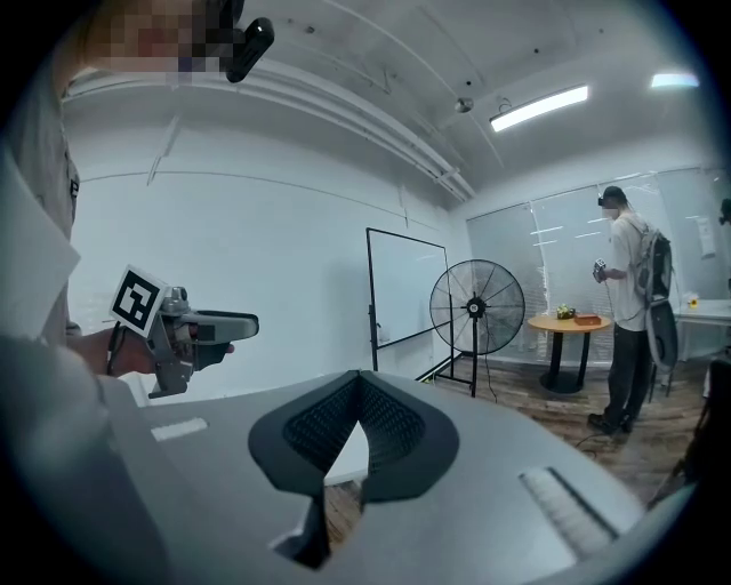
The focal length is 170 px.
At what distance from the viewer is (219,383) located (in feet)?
2.638

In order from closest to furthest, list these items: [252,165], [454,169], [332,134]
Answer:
1. [252,165]
2. [332,134]
3. [454,169]

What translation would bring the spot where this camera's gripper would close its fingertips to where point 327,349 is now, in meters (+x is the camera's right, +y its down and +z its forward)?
(-0.273, 0.400, 1.153)

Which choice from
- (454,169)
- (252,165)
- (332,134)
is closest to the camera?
(252,165)

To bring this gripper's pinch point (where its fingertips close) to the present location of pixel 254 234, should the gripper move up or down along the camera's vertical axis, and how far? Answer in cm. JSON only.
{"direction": "up", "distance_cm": 42.4}

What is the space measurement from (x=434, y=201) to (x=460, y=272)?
181.8 centimetres

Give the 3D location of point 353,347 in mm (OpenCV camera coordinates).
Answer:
(-89, 487, 1396)

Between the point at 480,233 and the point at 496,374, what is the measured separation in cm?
207.4

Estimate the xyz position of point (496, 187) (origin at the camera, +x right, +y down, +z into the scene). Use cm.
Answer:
(203.5, -156.6, 205.4)

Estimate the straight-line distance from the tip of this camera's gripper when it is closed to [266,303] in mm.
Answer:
1135

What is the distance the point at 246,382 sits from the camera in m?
0.900

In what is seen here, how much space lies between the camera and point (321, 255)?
131.4 cm

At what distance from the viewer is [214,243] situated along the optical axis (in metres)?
0.873

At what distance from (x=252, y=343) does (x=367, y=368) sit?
3.113 feet

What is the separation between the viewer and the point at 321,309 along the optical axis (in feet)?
4.166

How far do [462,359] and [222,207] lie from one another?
11.304ft

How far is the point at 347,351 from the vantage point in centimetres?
135.8

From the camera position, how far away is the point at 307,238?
1.259m

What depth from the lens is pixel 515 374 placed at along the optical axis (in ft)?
5.520

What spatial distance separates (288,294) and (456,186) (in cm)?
265.3

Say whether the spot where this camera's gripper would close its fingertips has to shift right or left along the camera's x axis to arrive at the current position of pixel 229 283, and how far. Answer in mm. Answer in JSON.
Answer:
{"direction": "left", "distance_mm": 833}

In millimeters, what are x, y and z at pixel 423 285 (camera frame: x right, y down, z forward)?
(550, -41, 1564)

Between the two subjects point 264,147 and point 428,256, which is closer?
point 264,147

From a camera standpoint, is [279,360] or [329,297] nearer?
[279,360]

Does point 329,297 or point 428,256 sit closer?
point 329,297

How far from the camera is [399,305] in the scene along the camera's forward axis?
134.1 centimetres

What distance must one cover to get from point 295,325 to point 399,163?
2442 mm
